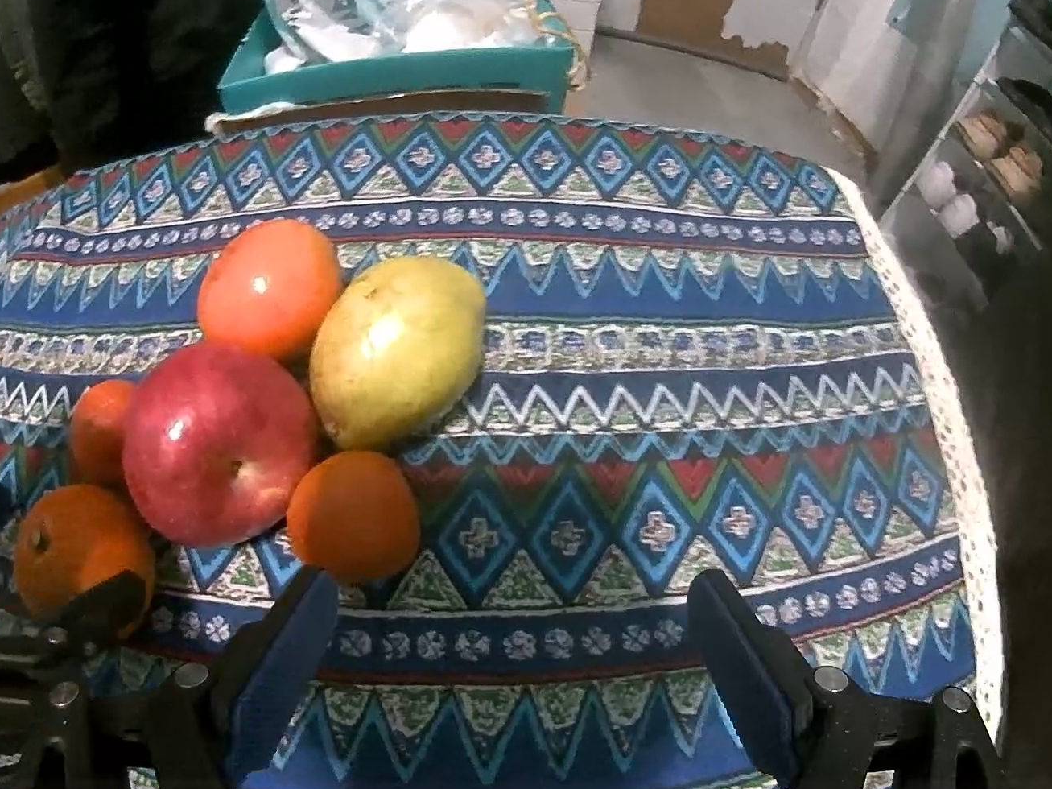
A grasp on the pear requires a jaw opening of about 59 mm.
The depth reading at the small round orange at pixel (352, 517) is 145 mm.
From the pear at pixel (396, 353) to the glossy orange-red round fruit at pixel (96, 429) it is 129 mm.
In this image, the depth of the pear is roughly 154 mm.
